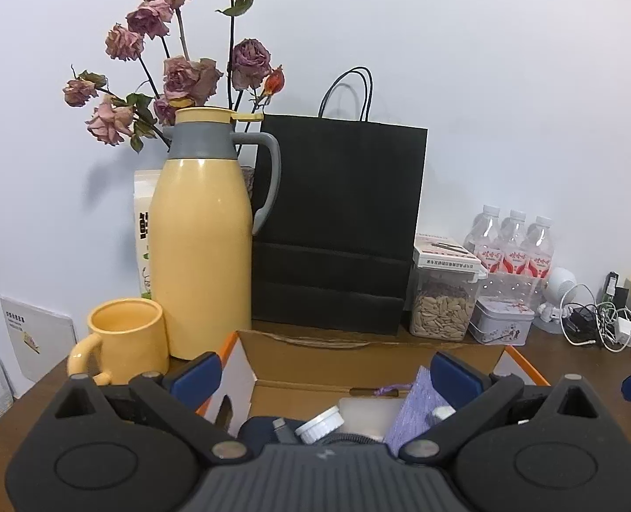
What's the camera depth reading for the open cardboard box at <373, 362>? about 0.35 metres
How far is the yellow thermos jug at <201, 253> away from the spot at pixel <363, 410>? about 0.24 metres
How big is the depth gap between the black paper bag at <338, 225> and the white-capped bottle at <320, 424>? about 0.26 metres
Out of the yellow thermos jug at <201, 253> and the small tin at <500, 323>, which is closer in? the yellow thermos jug
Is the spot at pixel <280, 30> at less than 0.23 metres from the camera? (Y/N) N
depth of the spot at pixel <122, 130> about 0.38 metres
